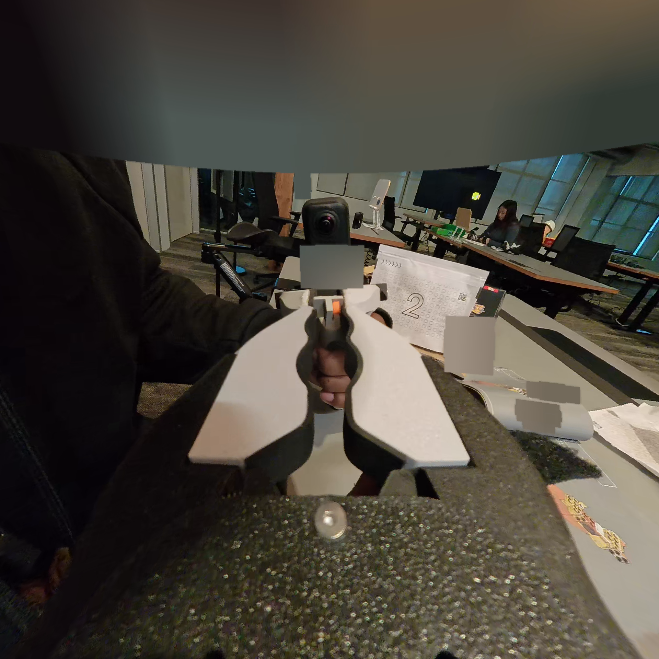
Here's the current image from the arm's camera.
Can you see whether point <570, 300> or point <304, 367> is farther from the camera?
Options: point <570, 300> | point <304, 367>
point <570, 300>
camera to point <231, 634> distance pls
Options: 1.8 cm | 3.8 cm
3.8 cm
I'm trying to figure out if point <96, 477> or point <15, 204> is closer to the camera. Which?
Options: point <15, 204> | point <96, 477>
point <15, 204>
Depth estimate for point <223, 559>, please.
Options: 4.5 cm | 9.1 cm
4.5 cm
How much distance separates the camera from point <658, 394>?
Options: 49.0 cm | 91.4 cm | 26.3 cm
49.0 cm
